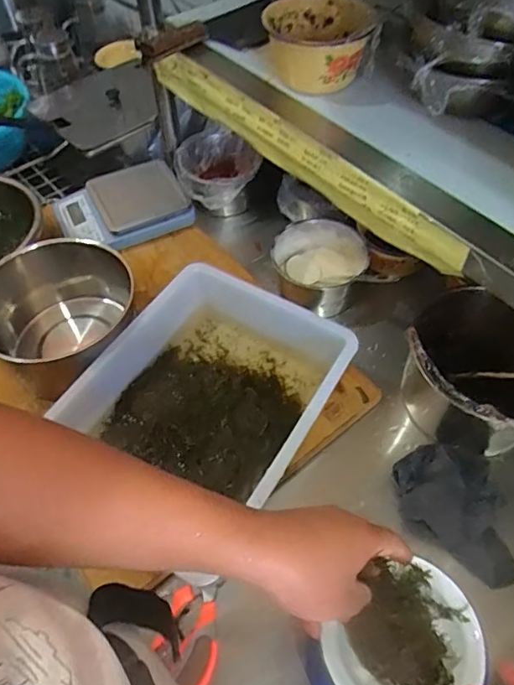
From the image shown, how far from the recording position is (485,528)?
2.075ft

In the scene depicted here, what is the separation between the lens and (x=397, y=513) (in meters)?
0.672

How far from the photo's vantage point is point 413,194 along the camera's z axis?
0.741 meters

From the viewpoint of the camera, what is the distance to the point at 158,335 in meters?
0.742

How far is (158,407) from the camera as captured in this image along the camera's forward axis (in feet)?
2.289

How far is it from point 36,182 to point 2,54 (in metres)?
0.665

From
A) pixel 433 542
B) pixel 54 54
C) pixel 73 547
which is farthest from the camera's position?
pixel 54 54

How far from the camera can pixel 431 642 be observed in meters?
0.439

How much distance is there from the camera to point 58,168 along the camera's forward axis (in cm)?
115.4

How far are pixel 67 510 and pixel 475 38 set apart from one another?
60.5cm

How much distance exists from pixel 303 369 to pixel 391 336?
0.601ft

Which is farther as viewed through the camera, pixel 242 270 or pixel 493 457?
pixel 242 270

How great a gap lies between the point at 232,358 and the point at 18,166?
2.480 feet

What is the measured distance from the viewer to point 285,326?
75.7 centimetres

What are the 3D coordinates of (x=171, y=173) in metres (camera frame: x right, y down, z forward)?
(-0.170, -0.335, 1.024)

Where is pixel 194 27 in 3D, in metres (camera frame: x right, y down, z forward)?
(-0.098, -0.497, 0.803)

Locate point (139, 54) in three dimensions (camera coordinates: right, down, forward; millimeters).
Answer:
(-319, -783, 1388)

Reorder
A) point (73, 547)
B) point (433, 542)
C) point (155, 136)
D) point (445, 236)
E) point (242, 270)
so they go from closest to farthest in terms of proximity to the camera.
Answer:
1. point (73, 547)
2. point (445, 236)
3. point (433, 542)
4. point (242, 270)
5. point (155, 136)

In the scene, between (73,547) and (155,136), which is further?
(155,136)

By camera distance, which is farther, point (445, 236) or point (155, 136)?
point (155, 136)

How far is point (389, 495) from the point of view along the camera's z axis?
686mm

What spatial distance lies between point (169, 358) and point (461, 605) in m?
0.476
